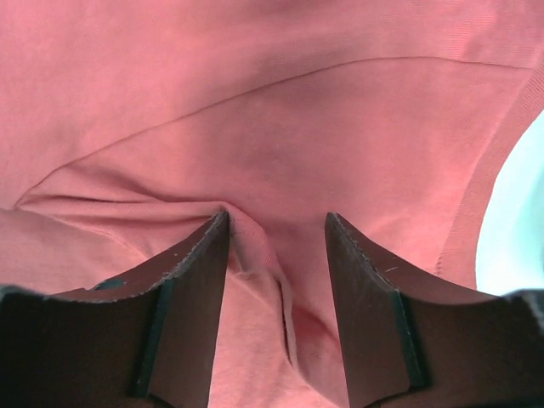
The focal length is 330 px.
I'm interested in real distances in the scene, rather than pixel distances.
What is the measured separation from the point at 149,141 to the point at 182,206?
3.7 centimetres

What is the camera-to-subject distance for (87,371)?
5.1cm

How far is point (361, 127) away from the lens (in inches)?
6.81

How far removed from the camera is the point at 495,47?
15.7cm

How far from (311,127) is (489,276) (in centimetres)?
12.5

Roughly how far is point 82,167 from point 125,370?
0.444 feet

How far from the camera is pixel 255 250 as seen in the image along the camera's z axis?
17.9cm

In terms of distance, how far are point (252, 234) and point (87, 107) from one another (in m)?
0.102

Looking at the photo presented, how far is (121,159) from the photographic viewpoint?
0.562 ft

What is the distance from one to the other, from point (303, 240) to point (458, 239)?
0.279ft

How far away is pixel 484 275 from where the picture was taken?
0.177 metres

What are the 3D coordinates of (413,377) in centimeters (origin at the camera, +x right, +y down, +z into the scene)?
(2.5, 3.3, 5.9)

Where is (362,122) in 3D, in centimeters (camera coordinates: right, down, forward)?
(4.6, -3.7, 17.2)

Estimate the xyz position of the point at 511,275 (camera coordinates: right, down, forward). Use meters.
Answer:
(0.129, 0.045, 0.177)

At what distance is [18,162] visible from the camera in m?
0.160

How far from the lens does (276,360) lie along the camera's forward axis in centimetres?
19.0

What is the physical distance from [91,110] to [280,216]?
0.351ft

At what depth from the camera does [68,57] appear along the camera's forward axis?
6.09 inches
